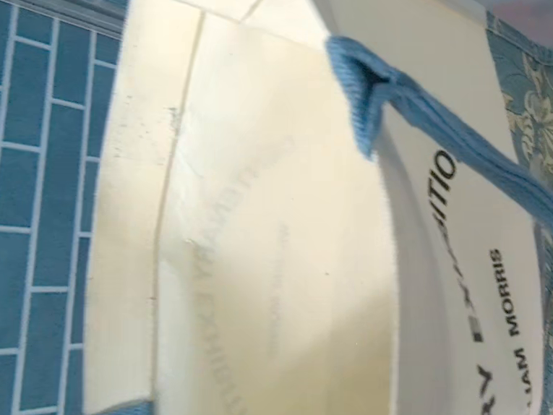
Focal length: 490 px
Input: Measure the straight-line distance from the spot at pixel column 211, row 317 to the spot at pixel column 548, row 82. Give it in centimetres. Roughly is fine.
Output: Roughly 25 centimetres in a straight line.
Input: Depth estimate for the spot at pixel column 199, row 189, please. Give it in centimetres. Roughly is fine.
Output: About 29 centimetres from the camera.
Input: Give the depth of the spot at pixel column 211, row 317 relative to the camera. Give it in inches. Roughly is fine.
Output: 11 inches from the camera.
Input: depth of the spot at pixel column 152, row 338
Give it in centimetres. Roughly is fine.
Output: Depth: 30 centimetres.
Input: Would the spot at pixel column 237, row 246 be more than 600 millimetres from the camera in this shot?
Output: No.
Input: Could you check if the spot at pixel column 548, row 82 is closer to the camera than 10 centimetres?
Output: No.
